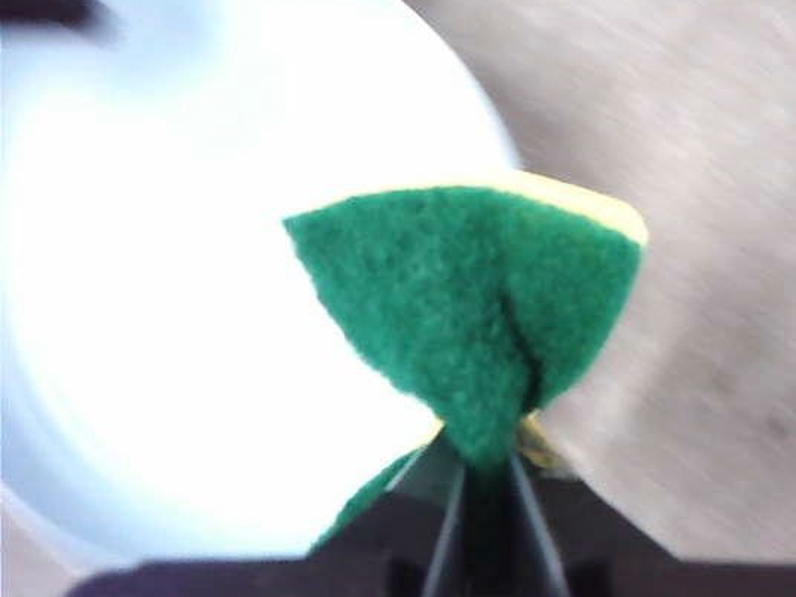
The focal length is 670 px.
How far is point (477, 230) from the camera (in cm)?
11.3
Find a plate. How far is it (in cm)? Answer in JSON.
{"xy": [193, 303], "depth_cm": 24.1}
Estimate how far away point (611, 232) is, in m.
0.12
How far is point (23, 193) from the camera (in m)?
0.24
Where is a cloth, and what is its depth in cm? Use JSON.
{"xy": [467, 303], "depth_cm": 11.0}
